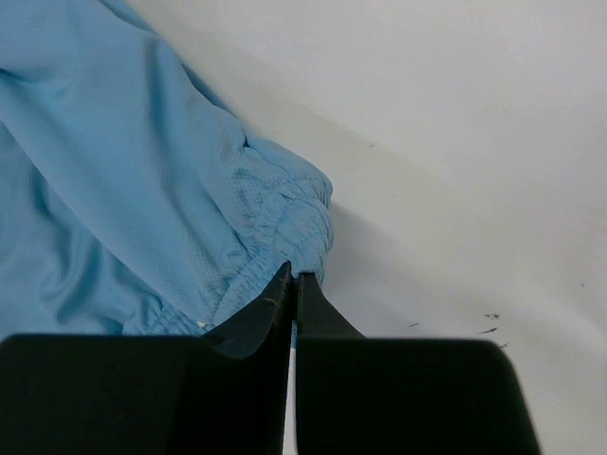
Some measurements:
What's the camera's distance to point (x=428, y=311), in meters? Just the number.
0.273
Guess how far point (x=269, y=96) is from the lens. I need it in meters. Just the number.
0.293
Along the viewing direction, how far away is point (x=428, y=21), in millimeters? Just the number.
302
